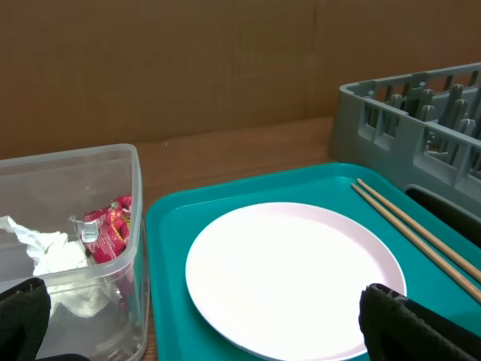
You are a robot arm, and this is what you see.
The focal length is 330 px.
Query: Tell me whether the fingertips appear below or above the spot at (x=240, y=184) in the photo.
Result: below
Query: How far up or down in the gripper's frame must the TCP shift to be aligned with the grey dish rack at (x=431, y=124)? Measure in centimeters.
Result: 2.4 cm down
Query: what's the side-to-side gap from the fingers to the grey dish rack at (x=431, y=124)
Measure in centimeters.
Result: 23.7 cm right
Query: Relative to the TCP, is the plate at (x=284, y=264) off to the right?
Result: yes
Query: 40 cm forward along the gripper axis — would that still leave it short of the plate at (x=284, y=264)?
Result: no
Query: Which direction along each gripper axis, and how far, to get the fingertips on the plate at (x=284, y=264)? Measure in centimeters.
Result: 7.4 cm right / 13.5 cm down / 17.3 cm forward
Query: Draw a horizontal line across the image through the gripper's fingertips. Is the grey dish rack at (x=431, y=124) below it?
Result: no
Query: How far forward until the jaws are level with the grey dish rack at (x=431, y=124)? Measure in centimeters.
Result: 26.2 cm
